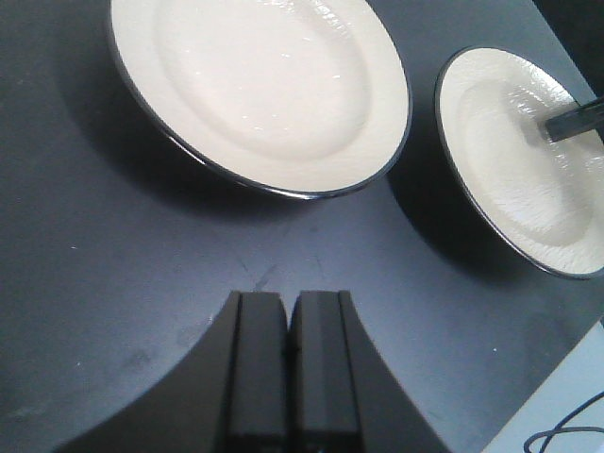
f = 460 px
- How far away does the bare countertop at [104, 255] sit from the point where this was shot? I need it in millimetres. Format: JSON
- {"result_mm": 259}
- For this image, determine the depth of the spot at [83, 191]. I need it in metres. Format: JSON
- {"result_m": 0.27}
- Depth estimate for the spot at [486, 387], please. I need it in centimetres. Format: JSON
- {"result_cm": 35}
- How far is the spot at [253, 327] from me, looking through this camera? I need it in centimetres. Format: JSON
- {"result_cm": 10}
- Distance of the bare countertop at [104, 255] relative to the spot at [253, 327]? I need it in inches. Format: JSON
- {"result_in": 7}
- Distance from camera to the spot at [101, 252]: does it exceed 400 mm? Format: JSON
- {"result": false}
